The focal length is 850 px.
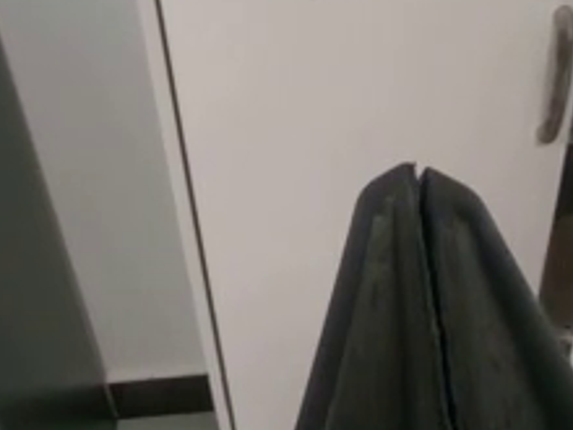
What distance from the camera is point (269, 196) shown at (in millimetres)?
566

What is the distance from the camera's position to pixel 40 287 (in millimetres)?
850

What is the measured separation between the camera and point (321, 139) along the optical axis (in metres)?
0.537

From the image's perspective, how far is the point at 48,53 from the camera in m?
0.807

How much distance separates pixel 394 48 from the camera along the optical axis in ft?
1.633

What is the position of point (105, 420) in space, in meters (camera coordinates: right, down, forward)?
(-0.220, 0.250, 1.068)

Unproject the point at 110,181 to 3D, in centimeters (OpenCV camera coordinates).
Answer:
(-18.0, -3.5, 90.3)

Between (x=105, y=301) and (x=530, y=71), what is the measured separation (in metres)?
0.642

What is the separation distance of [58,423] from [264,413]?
26.1 cm

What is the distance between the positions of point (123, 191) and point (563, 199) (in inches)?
18.69

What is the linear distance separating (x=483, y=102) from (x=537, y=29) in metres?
0.055

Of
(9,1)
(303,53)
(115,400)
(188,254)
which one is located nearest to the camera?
(303,53)

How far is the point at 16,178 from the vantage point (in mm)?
809

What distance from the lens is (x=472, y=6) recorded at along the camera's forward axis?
18.98 inches

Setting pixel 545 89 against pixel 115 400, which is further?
pixel 115 400

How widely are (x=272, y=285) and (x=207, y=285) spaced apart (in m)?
0.046

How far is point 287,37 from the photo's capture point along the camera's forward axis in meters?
0.489

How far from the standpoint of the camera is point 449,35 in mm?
493

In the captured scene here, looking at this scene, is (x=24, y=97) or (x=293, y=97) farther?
(x=24, y=97)

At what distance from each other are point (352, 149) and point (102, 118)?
1.259 ft

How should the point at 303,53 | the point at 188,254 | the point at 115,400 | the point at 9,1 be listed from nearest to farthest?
the point at 303,53 < the point at 188,254 < the point at 9,1 < the point at 115,400

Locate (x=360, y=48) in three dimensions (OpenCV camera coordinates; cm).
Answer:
(4.2, -9.5, 49.7)

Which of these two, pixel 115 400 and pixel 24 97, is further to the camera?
pixel 115 400
